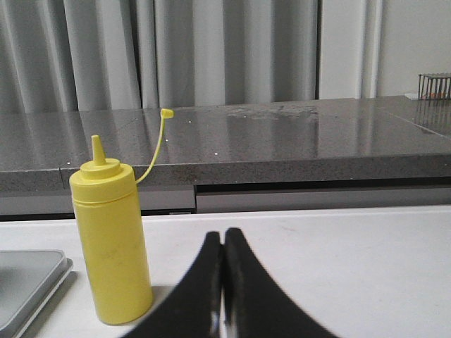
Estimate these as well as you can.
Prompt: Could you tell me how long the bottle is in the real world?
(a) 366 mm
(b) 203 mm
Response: b

